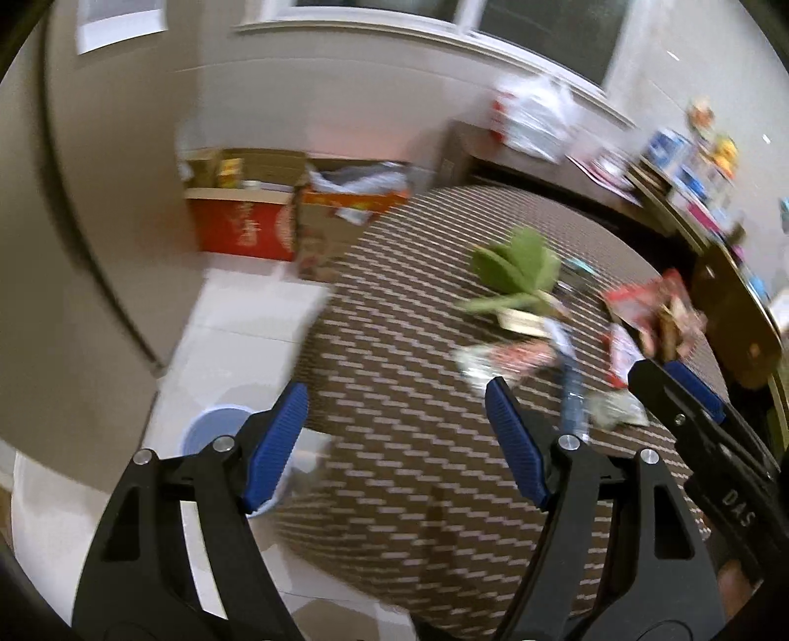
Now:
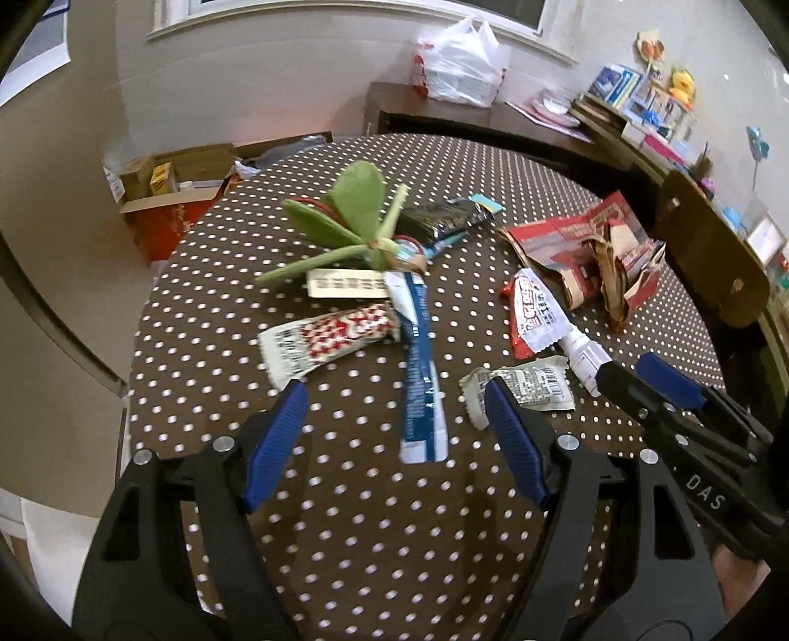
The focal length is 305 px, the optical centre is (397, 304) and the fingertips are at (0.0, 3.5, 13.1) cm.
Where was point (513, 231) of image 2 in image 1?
[605, 294]
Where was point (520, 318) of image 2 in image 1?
[618, 362]
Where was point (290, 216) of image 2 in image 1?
[473, 260]
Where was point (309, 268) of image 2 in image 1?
[498, 306]
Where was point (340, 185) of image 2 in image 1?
[514, 243]
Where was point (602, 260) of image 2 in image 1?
[665, 324]
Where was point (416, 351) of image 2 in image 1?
[570, 380]
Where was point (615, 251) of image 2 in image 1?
[674, 318]
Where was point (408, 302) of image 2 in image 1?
[563, 343]
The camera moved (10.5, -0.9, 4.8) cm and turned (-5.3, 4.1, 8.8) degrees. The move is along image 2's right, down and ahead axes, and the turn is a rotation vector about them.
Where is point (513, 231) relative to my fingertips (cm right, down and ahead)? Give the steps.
Match in image 1: (605, 294)
Lens distortion: too large to triangulate
Depth by eye ≈ 23.2 cm
Right of the camera ≈ 9.5 cm
Down from the camera ≈ -6.0 cm
From the fingertips = (right, down, depth) - fingertips = (9.5, -6.0, 23.2) - (0.0, 3.5, 13.1) = (9.5, -9.5, 10.1) cm
Between the fingers? no
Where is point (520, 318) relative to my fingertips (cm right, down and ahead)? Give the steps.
Match in image 1: (618, 362)
Lens distortion: too large to triangulate
Depth by eye ≈ 18.6 cm
Right of the camera ≈ 8.0 cm
Down from the camera ≈ 1.0 cm
From the fingertips = (right, down, depth) - fingertips = (8.0, 1.0, 18.6) - (0.0, 3.5, 13.1) = (8.0, -2.5, 5.5) cm
Between the fingers? no
